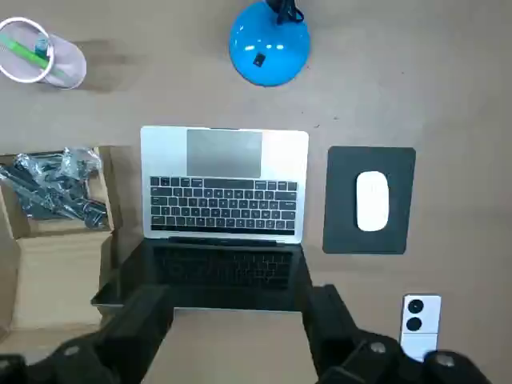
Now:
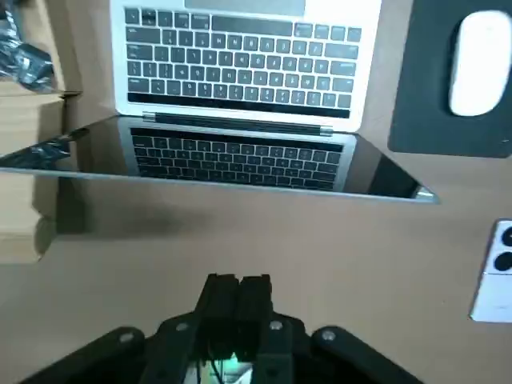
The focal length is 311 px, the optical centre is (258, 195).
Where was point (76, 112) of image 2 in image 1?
[118, 238]
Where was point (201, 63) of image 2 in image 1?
[197, 206]
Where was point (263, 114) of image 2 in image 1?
[238, 235]
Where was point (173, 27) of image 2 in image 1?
[180, 186]
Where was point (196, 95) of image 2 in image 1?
[195, 225]
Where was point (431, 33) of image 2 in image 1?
[341, 182]
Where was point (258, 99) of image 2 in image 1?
[235, 226]
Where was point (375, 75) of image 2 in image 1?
[309, 208]
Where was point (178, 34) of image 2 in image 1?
[183, 190]
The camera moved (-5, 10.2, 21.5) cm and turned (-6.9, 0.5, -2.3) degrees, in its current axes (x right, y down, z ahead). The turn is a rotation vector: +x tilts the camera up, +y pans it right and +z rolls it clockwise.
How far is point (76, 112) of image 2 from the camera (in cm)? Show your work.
In image 1: (118, 238)
Lens distortion: small
Corrected for the turn = (118, 238) rotated by (6.9, -0.5, 2.3) degrees = (115, 195)
Parallax in y = 195 - 112 = 83 px
Pixels from centre = 195 - 195 = 0 px
Depth = (focal length × move down - pixels from centre × move ahead) / parallax = (311 × 10.2 - 0 × 21.5) / 83 = (3172.2 - 0) / 83 = 3172.2 / 83 = 38.2 cm
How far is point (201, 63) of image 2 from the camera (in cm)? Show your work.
In image 1: (197, 206)
Lens distortion: small
Corrected for the turn = (197, 206) rotated by (6.9, -0.5, 2.3) degrees = (194, 166)
Parallax in y = 166 - 63 = 103 px
Pixels from centre = 166 - 195 = -29 px
Depth = (focal length × move down - pixels from centre × move ahead) / parallax = (311 × 10.2 - (-29) × 21.5) / 103 = (3172.2 - (-623.5)) / 103 = 3795.7 / 103 = 36.9 cm
